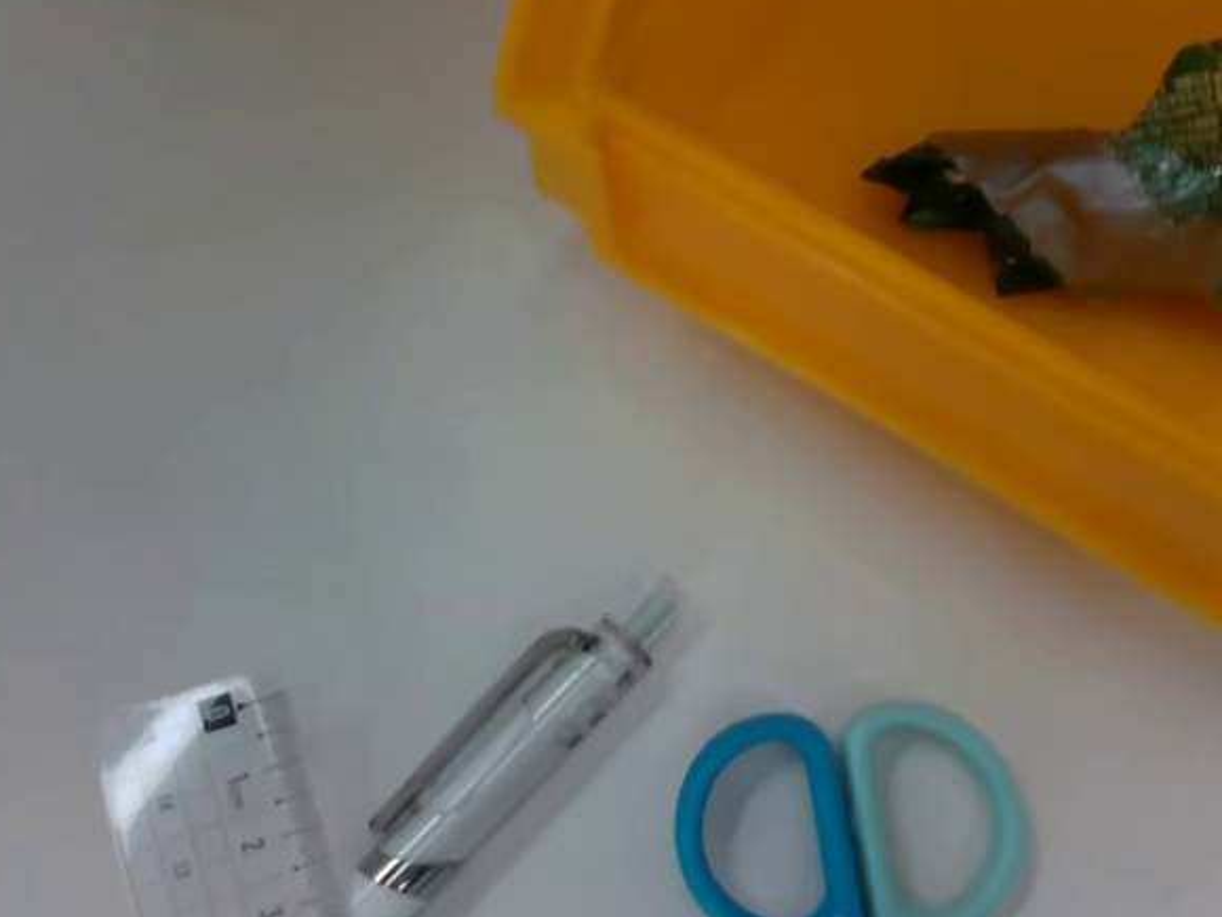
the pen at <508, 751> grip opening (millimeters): 16
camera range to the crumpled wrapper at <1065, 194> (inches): 8.1
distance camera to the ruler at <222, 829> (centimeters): 19.6
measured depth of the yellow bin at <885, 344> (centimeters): 17.2
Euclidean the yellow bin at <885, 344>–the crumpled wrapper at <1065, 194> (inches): 2.3
